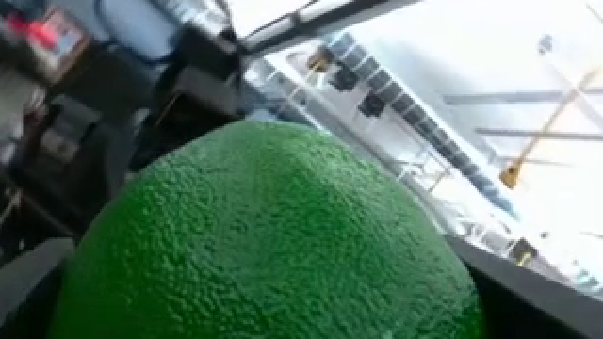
1. What's nearer the camera in this picture, pixel 451,63 or pixel 127,196? Answer in a sentence.
Pixel 127,196 sits closer.
2. What's the camera depth reading for pixel 276,136? Tell me briefly.
Roughly 0.3 ft.
3. Report the depth value at pixel 391,81. Answer in a sentence.
It's roughly 15.5 ft from the lens.
